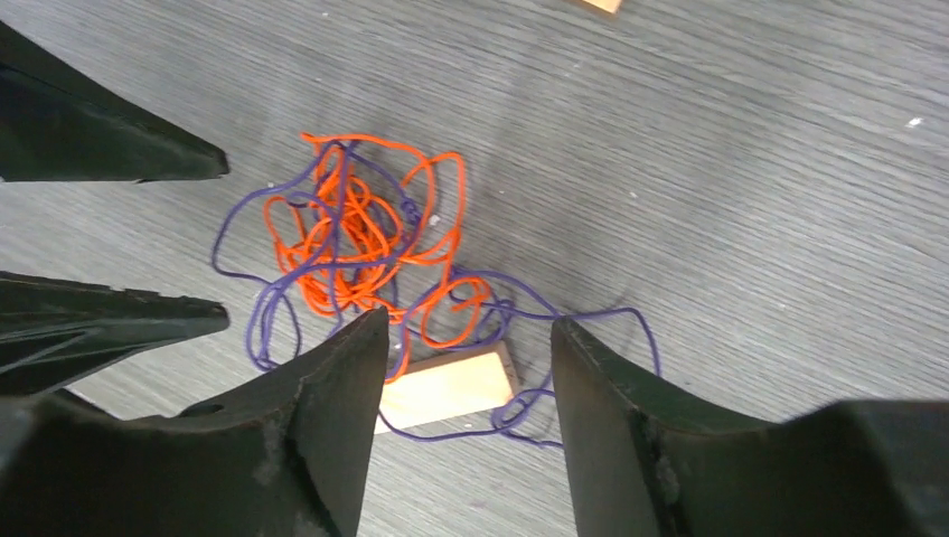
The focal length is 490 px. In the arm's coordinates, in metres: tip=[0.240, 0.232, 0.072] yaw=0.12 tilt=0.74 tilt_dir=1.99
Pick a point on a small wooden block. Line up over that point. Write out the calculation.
Small wooden block: at (462, 383)
Going straight down, the gripper lands at: (506, 284)
Offset right in the image: about -0.016 m
Offset up in the image: about -0.042 m
Image right, in the arm's axes = (cos(yaw), sin(yaw)) = (cos(0.12), sin(0.12)) = (0.993, 0.120)
Image up, in the arm's axes = (-sin(yaw), cos(yaw)) = (-0.120, 0.993)
Move = offset right * image right + offset up * image up = -0.016 * (0.993, 0.120) + (-0.042) * (-0.120, 0.993) = (-0.011, -0.044) m
New position = tip + move = (0.240, 0.232) + (-0.011, -0.044) = (0.229, 0.188) m
Distance to move = sqrt((-0.011)^2 + (-0.044)^2) = 0.045 m
Already lined up (within 0.02 m)? 0.045 >= 0.02, so no
